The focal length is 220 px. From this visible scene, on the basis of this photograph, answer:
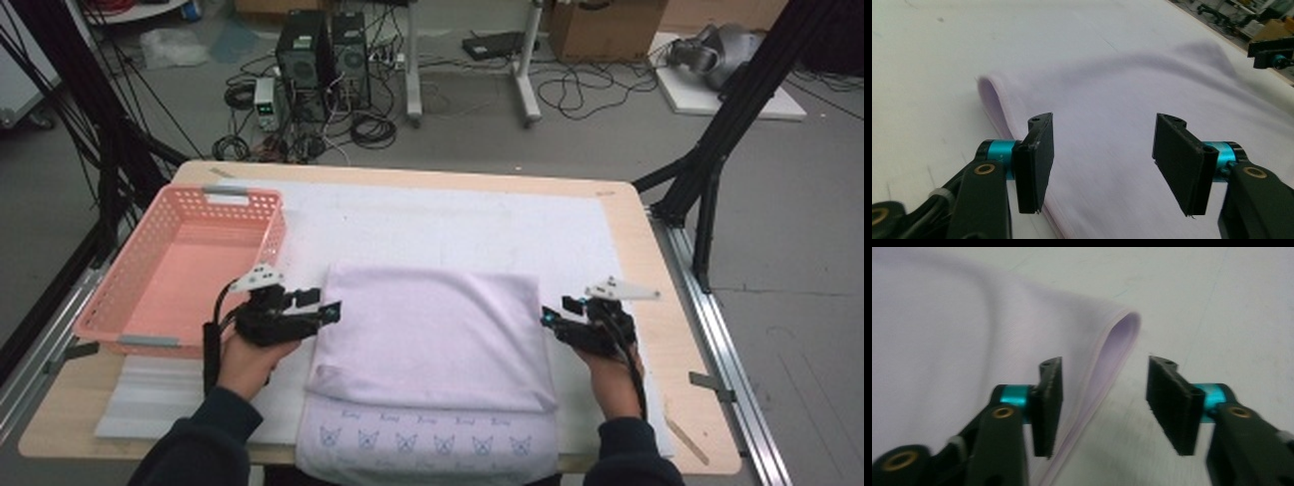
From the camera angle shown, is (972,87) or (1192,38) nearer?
(972,87)

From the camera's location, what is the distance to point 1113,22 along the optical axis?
0.359 meters

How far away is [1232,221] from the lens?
2.58 inches

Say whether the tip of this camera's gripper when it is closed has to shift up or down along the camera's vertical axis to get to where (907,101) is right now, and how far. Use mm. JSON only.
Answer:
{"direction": "up", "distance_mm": 21}

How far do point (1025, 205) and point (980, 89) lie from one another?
0.134 meters

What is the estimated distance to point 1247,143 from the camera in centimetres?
24.7

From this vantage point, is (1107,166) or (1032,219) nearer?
(1032,219)

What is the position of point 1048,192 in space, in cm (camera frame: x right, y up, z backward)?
(-2.3, -4.9, -14.5)

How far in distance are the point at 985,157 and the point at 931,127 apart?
0.338ft

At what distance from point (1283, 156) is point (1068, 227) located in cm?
27.3

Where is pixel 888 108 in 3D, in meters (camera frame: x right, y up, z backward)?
(-0.136, 0.007, -0.150)

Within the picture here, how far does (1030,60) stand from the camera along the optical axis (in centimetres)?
23.1

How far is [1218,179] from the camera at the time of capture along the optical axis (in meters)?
0.075

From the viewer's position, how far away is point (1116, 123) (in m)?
0.207

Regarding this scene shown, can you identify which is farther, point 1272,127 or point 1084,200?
point 1272,127

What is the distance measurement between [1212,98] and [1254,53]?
11.8cm

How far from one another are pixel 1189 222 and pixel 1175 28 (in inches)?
15.51

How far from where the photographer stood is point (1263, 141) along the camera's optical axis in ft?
0.853

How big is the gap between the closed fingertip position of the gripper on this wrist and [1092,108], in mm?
99

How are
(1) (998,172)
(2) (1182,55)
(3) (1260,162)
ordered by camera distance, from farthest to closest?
(2) (1182,55) → (3) (1260,162) → (1) (998,172)

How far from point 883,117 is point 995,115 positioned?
0.232 feet

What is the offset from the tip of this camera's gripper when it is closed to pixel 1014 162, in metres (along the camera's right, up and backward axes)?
(-0.032, -0.007, 0.043)

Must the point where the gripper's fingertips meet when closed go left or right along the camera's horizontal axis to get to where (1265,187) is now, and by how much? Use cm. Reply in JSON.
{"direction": "right", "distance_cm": 4.1}

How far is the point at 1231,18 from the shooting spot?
3.003 metres

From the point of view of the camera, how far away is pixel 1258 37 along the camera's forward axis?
8.422ft

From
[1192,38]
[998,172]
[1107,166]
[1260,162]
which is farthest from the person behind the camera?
[1192,38]

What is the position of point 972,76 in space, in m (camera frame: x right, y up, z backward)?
(-0.099, 0.039, -0.192)
